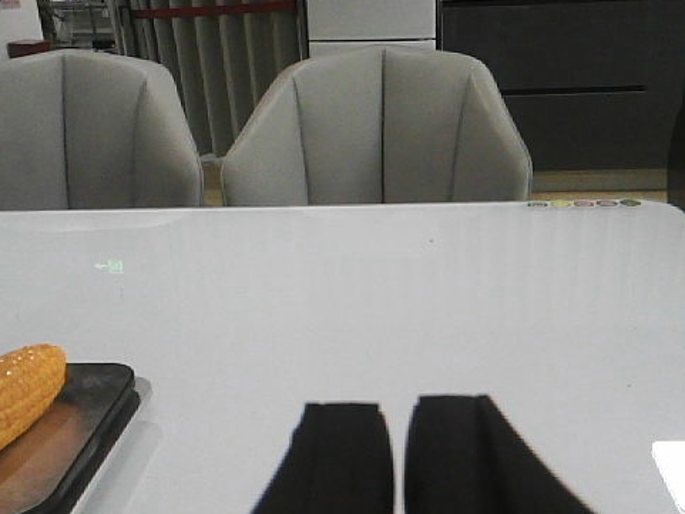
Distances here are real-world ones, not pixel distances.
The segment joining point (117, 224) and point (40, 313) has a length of 24 cm.
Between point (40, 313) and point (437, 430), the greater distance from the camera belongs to point (40, 313).
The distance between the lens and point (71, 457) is 38 cm.
